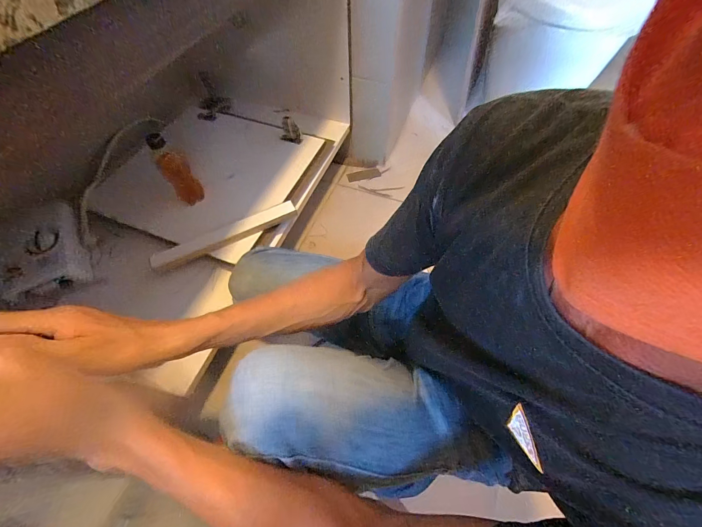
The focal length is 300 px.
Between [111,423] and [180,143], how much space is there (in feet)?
2.397

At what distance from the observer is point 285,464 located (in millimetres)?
271

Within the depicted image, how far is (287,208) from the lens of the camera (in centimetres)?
68.7

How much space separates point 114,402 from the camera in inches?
8.76

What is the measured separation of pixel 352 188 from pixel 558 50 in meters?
1.124

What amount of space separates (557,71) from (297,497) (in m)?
1.836

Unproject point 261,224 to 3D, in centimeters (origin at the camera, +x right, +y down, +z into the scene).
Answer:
(-19.9, -8.5, 66.3)

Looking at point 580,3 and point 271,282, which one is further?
point 580,3

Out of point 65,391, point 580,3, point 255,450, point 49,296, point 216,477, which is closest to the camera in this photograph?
point 65,391

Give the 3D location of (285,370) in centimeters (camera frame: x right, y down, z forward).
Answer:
(-6.2, 10.2, 28.6)

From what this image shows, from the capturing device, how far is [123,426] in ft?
0.721

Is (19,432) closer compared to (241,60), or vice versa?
(19,432)

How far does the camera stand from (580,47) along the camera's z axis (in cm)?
129.3

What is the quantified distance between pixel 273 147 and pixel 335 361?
70.0 cm

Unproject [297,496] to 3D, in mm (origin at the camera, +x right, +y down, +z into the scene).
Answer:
(-44, 193, 248)

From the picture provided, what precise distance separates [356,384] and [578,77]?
5.927ft

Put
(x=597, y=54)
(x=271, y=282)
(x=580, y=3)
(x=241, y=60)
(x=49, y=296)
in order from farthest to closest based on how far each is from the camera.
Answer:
(x=597, y=54), (x=580, y=3), (x=241, y=60), (x=49, y=296), (x=271, y=282)

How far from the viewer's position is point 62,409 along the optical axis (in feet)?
0.668

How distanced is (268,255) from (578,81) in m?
1.688

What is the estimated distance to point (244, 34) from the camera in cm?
72.6

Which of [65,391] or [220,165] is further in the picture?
[220,165]

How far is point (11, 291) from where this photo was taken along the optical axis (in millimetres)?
608

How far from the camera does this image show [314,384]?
0.929 ft
